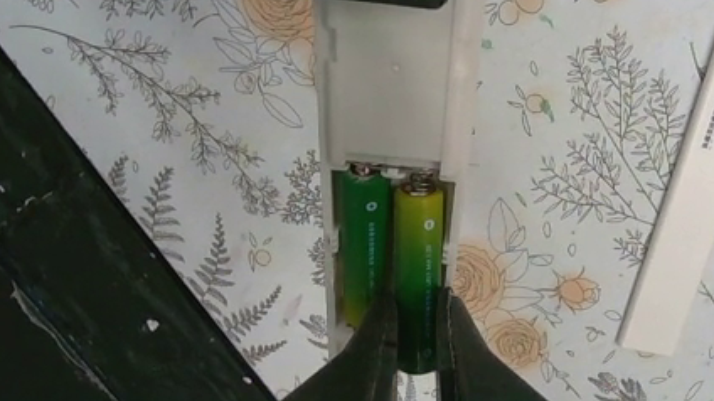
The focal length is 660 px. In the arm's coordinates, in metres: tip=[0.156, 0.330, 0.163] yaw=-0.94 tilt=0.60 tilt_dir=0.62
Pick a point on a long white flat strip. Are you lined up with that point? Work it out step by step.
Long white flat strip: pixel (704, 192)
Spot straight below the gripper: (420, 309)
Offset right in the image ≈ 0.125 m
Offset up in the image ≈ -0.007 m, after correcting for the viewing angle (in raw pixels, the point is above the landing spot)
Image right, in the arm's axes = (cos(yaw), sin(yaw)) = (cos(-0.94), sin(-0.94)) = (0.590, -0.808)
Image up, in the arm's axes = (-sin(yaw), cos(yaw)) = (0.808, 0.590)
Move = offset right × image right + offset up × image up = 0.125 × (0.590, -0.808) + (-0.007) × (0.808, 0.590) = (0.068, -0.105) m
Goal = tip + move = (0.156, 0.330) + (0.068, -0.105) = (0.224, 0.225) m
Distance to move = √(0.068² + (-0.105)²) = 0.125 m
Lined up (within 0.02 m)? 0.125 ≥ 0.02, so no
